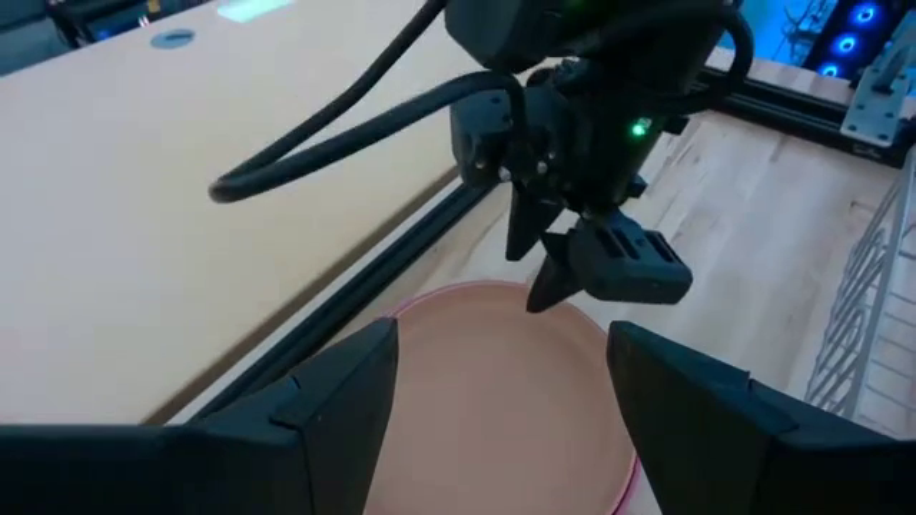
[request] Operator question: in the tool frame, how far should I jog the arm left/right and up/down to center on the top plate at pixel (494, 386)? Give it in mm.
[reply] right: 13 mm, down: 156 mm
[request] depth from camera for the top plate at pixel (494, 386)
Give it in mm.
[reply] about 355 mm
